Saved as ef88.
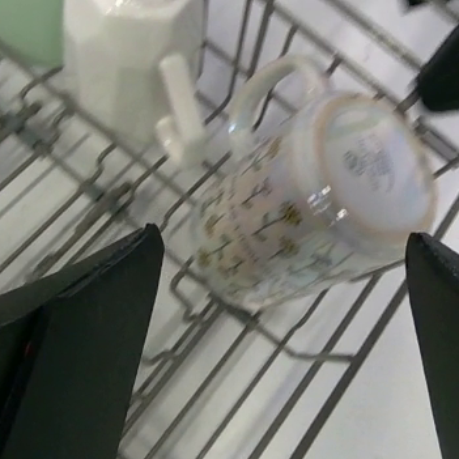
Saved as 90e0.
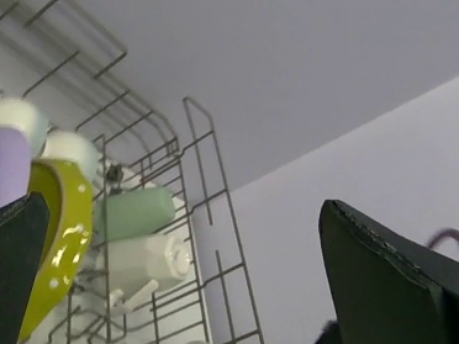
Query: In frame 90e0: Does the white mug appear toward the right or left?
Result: Left
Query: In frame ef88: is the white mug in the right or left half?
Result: Right
